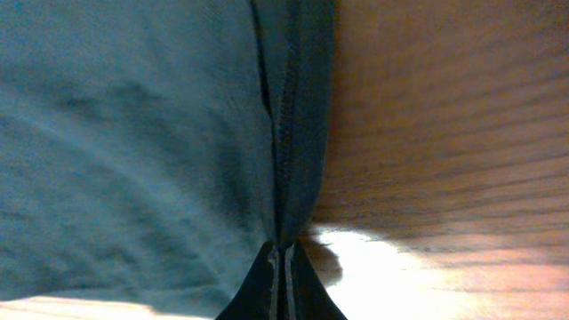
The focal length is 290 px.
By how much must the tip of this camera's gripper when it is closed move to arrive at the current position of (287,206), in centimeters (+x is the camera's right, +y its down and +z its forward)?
(0.2, -1.8, 0.6)

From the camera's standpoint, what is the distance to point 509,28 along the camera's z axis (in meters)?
0.074

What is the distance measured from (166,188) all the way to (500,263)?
0.398ft

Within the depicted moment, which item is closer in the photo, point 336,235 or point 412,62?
point 412,62

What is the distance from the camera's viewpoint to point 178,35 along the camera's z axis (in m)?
0.098

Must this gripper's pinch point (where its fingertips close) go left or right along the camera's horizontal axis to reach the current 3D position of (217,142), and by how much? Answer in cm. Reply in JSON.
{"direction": "left", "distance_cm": 2.4}

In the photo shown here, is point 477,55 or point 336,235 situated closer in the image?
point 477,55

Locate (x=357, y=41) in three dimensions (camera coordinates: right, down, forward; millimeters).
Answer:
(23, -35, 85)

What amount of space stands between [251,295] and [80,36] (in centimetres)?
11.0

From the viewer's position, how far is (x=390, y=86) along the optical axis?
8.6 centimetres

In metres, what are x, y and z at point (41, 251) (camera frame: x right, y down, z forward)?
(-0.128, 0.049, 0.152)

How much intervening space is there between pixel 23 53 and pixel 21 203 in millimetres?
74

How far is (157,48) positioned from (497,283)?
0.138m

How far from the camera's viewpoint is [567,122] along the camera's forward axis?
0.075 metres

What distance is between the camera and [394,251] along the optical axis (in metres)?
0.099

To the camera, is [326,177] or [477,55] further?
[326,177]

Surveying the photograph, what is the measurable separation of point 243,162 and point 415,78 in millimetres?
63

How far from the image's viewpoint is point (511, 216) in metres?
0.085

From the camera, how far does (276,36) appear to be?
0.090 meters

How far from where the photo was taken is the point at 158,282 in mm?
137

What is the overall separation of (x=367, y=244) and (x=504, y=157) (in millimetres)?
50

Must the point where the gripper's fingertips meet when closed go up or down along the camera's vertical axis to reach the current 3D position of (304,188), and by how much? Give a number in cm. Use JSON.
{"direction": "up", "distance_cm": 2.4}

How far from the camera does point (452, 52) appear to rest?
0.259 ft

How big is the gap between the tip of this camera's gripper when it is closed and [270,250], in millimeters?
13

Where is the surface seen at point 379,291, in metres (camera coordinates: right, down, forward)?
(0.036, 0.049, 0.105)
